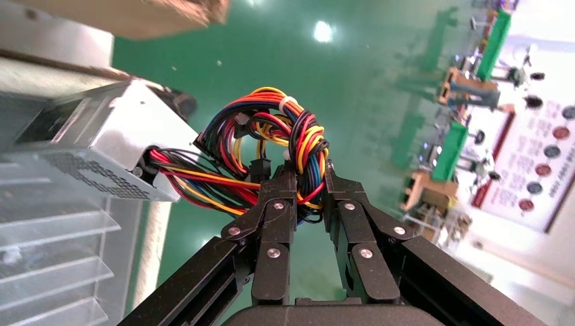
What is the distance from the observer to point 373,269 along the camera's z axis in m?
0.081

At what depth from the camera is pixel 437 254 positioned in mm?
88

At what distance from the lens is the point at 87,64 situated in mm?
467

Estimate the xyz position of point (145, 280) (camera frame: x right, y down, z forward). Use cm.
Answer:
(-22.1, 17.6, 45.2)

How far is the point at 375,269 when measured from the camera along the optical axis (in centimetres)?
8.1

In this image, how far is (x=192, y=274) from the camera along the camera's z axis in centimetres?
8.1

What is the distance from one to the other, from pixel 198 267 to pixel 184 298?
0.035 ft

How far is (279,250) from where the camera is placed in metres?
0.088

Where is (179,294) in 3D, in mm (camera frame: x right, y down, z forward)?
(-28, 33, 75)

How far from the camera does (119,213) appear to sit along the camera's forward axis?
16.81 inches

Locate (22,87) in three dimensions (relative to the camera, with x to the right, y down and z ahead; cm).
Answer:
(-25.8, -7.6, 28.3)

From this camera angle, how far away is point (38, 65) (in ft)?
0.983

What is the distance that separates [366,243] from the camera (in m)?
0.091
